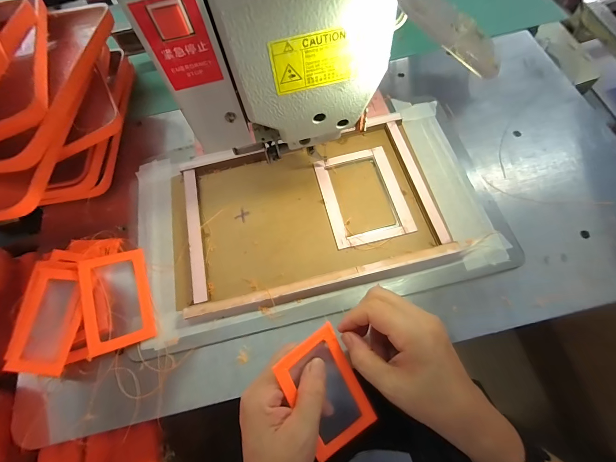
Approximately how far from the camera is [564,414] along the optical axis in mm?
800

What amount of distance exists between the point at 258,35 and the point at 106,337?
318mm

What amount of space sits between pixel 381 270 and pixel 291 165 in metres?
0.178

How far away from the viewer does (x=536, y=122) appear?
15.40 inches

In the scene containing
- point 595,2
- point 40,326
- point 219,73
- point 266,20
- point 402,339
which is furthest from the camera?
point 595,2

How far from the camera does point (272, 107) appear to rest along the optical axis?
0.229 meters

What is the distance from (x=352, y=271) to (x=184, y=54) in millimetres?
236

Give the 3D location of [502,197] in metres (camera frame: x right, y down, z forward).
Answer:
(0.227, -0.039, 0.353)

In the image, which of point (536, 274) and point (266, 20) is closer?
point (266, 20)

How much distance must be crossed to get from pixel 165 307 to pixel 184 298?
2.2 cm

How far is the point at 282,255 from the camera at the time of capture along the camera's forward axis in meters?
0.348

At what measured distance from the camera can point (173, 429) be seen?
341mm

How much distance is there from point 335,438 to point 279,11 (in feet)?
1.067

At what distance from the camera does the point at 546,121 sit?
391mm

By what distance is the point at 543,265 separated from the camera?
0.319 metres

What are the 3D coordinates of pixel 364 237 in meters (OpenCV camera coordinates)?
(0.065, 0.007, 0.345)

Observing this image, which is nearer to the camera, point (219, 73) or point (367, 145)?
point (219, 73)

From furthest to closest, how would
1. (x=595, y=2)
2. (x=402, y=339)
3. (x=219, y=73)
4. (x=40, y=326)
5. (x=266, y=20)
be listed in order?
1. (x=595, y=2)
2. (x=40, y=326)
3. (x=402, y=339)
4. (x=219, y=73)
5. (x=266, y=20)

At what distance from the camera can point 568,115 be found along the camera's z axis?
39.1cm

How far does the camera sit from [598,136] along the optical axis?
0.379m

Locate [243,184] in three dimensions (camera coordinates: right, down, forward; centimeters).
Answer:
(-8.3, -5.9, 38.8)

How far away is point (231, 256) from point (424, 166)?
0.262 metres

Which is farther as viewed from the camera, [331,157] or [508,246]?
[331,157]
